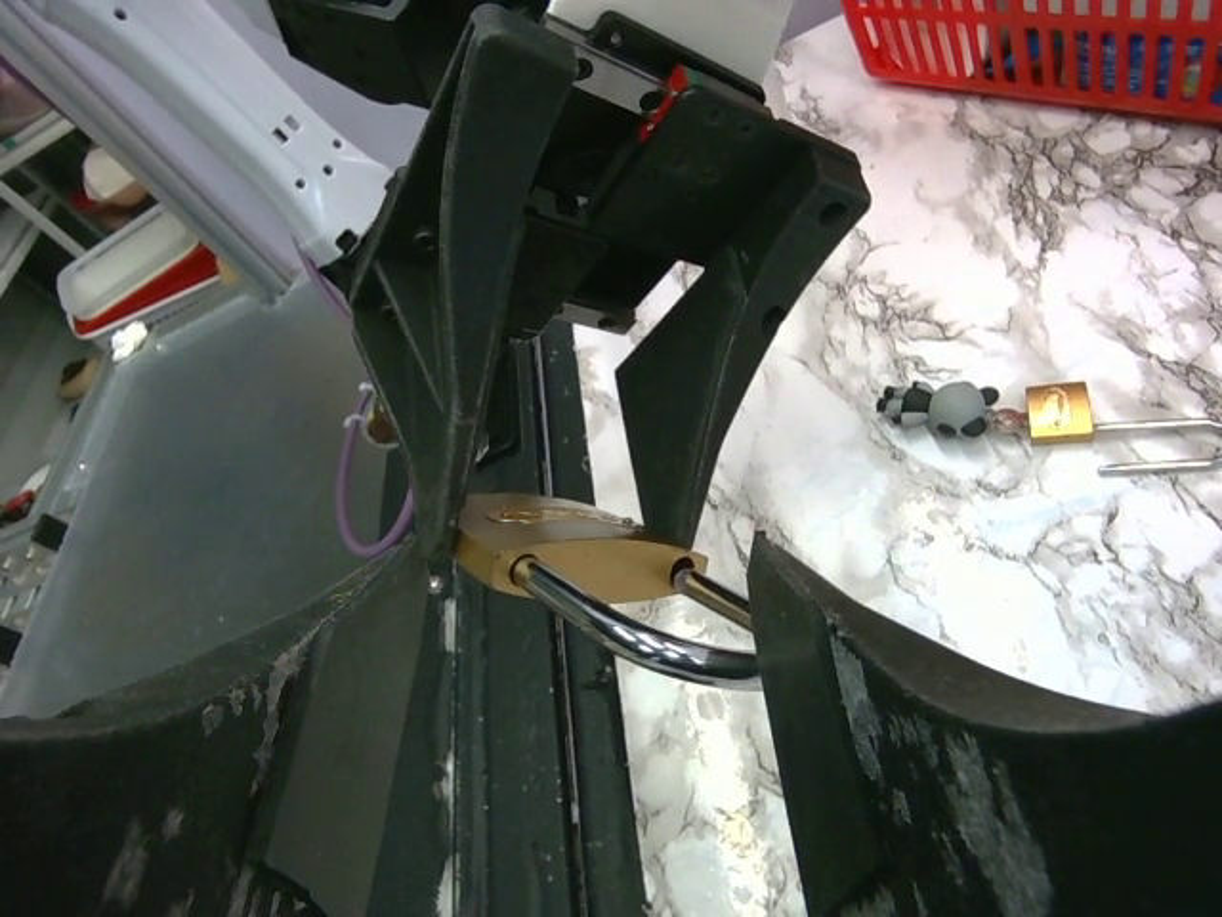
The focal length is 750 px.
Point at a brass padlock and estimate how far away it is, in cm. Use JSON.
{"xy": [596, 549], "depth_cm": 18.8}
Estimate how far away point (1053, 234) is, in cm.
42.6
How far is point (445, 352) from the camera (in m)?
0.18
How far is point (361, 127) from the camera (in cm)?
70.0
